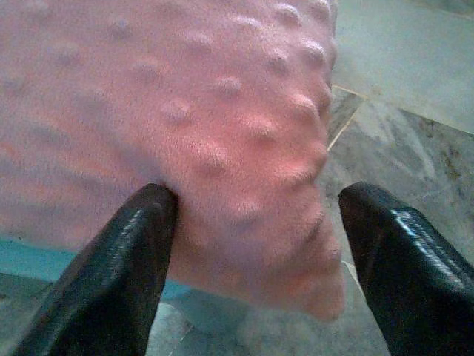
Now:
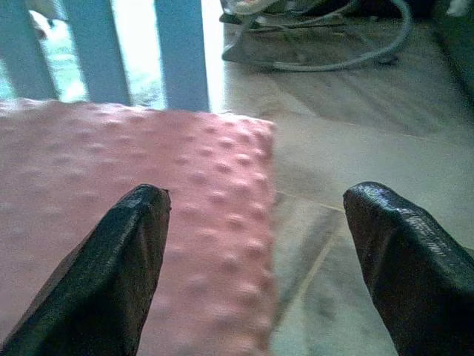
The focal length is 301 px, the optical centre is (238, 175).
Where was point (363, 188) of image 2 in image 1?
on the gripper
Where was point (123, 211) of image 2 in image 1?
on the gripper
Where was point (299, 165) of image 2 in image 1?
hidden
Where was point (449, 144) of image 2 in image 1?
out of view
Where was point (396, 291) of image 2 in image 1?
on the gripper
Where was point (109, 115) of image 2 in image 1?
out of view
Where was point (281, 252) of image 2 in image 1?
hidden
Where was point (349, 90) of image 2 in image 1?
out of view
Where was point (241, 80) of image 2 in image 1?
out of view
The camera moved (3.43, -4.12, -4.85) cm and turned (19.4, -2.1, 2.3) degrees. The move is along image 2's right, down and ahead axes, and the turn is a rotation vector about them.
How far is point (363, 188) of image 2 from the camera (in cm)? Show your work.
Same point in image 1: it moves with the camera, so can't triangulate
Depth ≈ 9.4 cm
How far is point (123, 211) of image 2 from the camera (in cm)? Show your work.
Same point in image 1: it moves with the camera, so can't triangulate
Depth ≈ 7.5 cm
